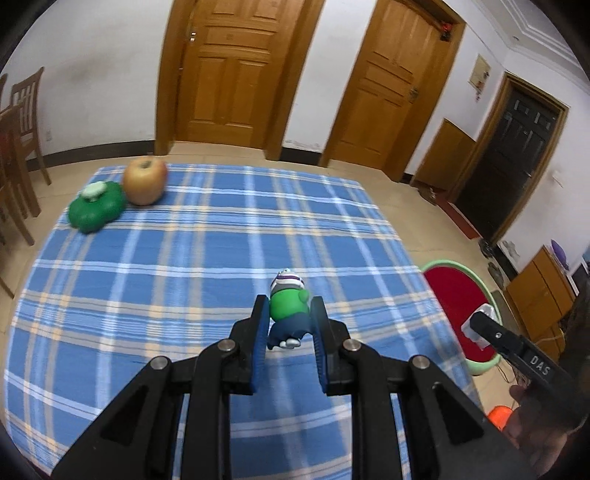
what is distance of point [291, 253] to the camera
Measure in cm. Roughly is fine. -> 27 cm
hey which is further back, point [139, 142] or point [381, 116] -> point [381, 116]
How far away from the viewer does point [169, 317] sit in cm? Roughly is fine. -> 17 cm
Distance of point [174, 249] from the lens in cm? Roughly is fine. -> 23 cm
Let me know the depth of point [459, 304]. Measure in cm. Roughly is fine. -> 40 cm
What depth does the camera see point [155, 109] at in cm? Roughly is fine. -> 116 cm
I need the actual distance from point [381, 116] to point [291, 253], not the on-screen one. Measure in cm. Roughly is fine. -> 216 cm
Can you estimate how far point [459, 304] is from point [139, 142] in cm? Roughly is fine. -> 197 cm
